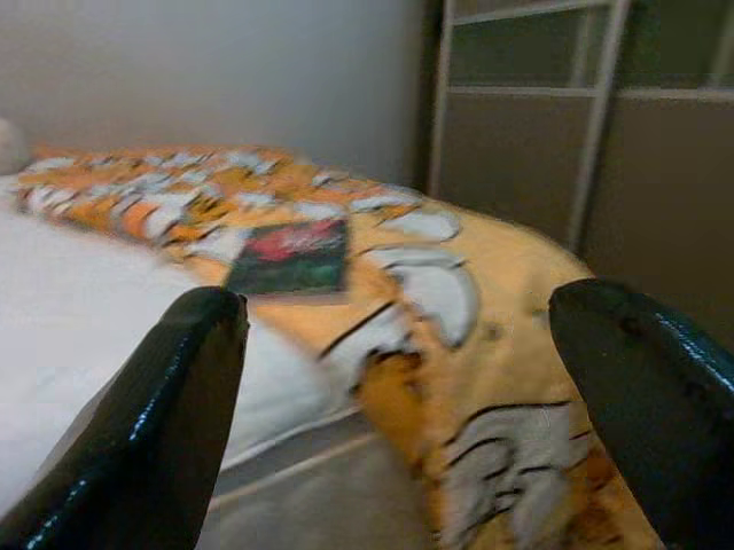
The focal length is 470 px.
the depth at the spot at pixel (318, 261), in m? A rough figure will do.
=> 0.54
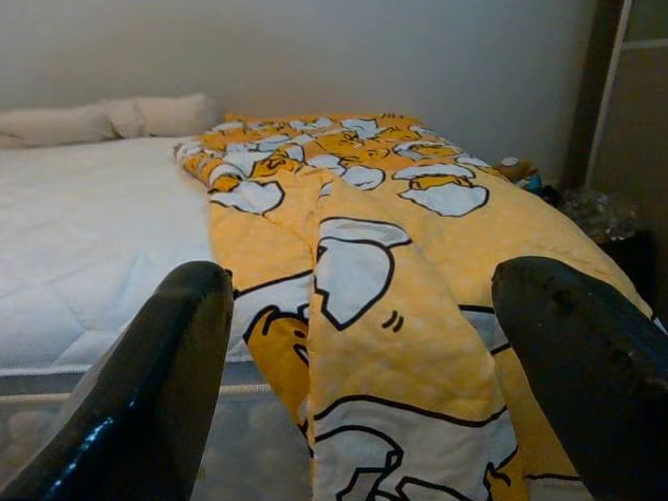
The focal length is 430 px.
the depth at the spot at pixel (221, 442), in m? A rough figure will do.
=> 0.47
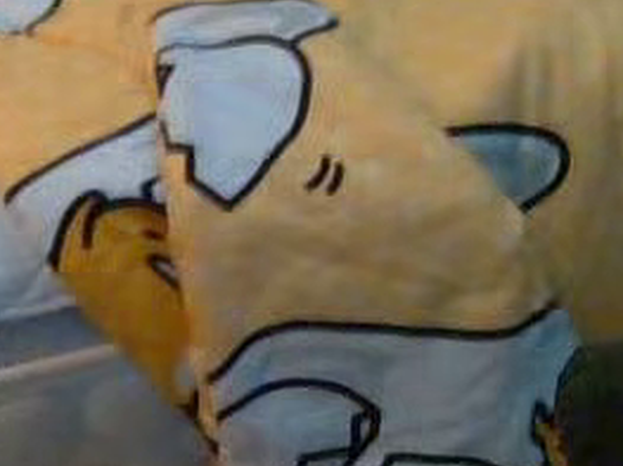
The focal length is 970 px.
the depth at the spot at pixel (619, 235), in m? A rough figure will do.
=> 0.54
